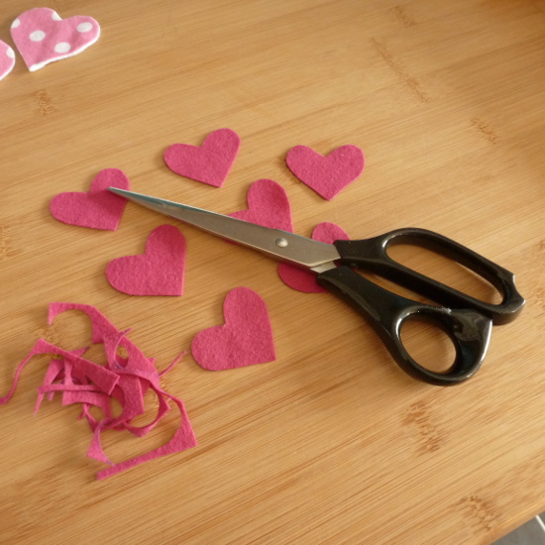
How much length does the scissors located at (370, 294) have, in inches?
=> In real life, the scissors located at (370, 294) is about 8 in long.
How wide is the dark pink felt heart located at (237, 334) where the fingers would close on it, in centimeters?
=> The dark pink felt heart located at (237, 334) has a width of 4 cm.
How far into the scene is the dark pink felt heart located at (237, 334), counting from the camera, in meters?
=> The dark pink felt heart located at (237, 334) is at a depth of 0.47 m.
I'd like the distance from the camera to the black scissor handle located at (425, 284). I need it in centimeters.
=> The distance from the camera to the black scissor handle located at (425, 284) is 47 cm.
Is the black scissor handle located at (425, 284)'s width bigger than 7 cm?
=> No
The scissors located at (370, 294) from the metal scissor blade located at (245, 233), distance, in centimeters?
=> The distance separating the scissors located at (370, 294) and the metal scissor blade located at (245, 233) is roughly 7 cm.
